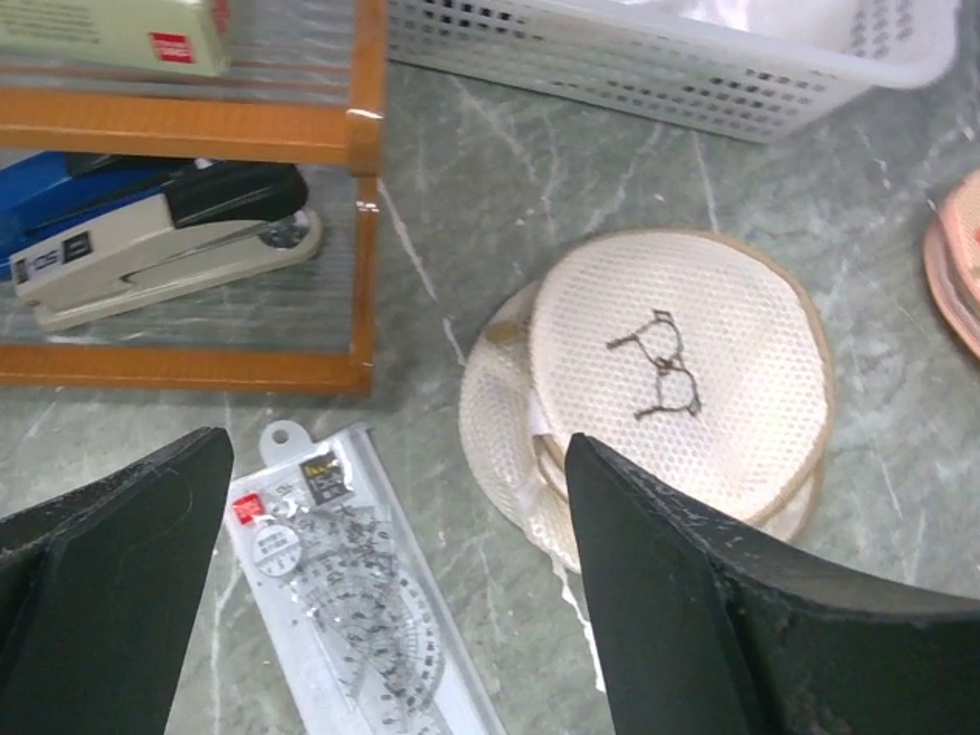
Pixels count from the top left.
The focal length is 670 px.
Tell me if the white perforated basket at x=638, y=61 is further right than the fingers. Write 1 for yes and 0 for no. 1
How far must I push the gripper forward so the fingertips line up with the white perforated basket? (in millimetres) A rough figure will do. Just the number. 288
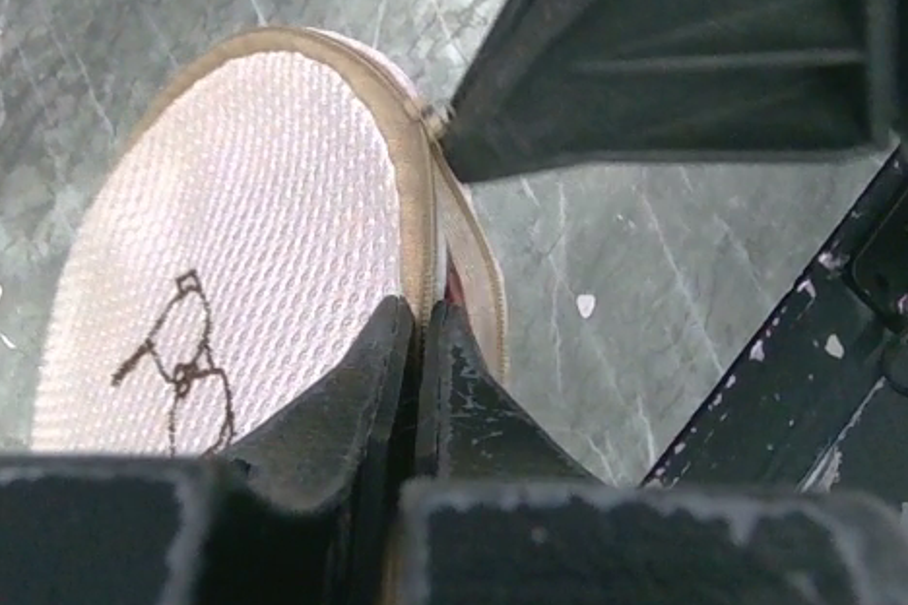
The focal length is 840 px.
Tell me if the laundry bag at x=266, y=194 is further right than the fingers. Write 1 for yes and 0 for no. 0
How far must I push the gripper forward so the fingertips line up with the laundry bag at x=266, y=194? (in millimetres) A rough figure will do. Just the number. 41
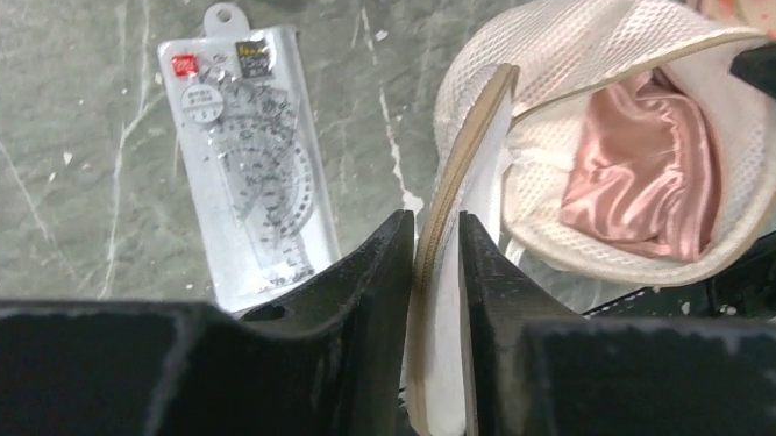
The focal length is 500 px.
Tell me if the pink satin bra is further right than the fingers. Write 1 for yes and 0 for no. 1
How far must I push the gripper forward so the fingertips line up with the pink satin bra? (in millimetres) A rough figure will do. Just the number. 120
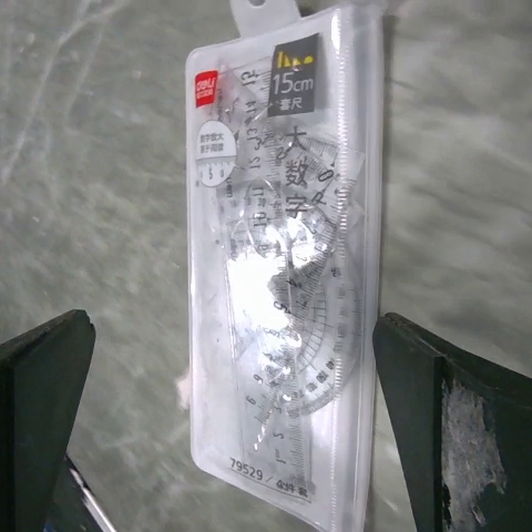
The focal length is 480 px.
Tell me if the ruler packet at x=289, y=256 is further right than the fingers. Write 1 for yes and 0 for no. 1
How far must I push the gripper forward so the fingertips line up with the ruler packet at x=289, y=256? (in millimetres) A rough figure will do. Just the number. 32
